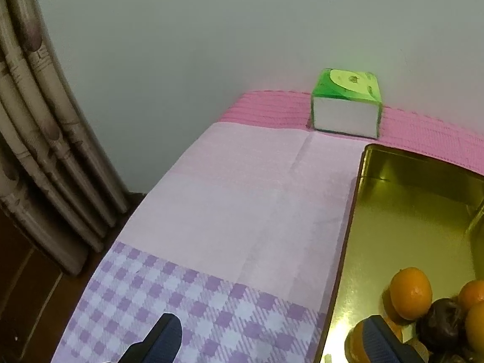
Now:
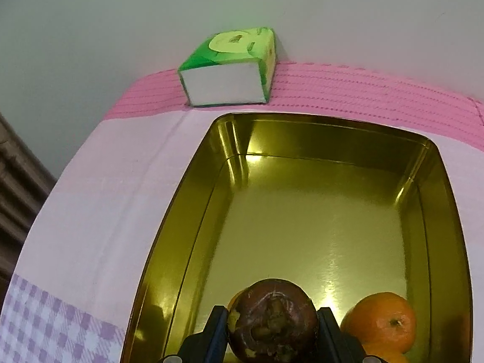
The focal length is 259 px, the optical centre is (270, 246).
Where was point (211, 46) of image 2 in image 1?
[335, 81]
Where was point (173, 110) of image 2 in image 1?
[296, 128]
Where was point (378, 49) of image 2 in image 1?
[454, 105]
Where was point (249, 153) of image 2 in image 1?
[375, 177]
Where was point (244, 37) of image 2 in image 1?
[360, 79]
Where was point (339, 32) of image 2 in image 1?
[427, 87]
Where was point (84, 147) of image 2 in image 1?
[205, 142]
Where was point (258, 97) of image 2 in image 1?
[373, 133]
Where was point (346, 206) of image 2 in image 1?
[445, 225]
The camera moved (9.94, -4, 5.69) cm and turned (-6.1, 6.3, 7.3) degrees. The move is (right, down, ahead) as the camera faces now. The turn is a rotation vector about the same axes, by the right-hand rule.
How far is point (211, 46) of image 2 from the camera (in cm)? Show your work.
Match in image 1: (335, 81)
Lens distortion: too large to triangulate
Depth ≈ 23.6 cm
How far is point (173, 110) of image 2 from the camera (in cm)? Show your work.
Match in image 1: (296, 128)
Lens distortion: too large to triangulate
Depth ≈ 27.5 cm
